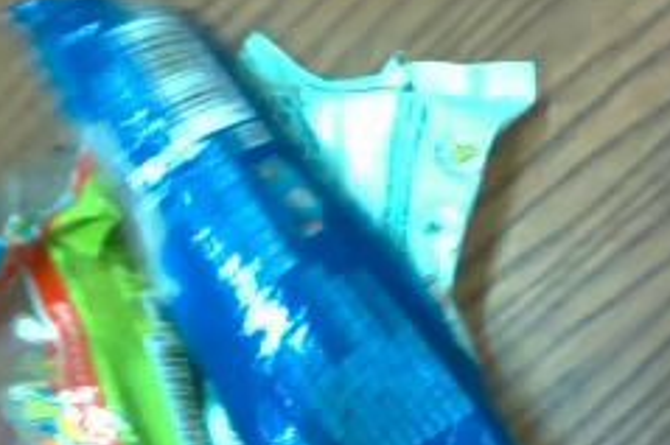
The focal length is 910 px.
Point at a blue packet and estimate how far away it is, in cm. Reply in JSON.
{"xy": [318, 334], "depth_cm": 19.4}
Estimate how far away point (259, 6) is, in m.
0.289
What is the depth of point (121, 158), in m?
0.218
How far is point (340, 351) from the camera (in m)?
0.192
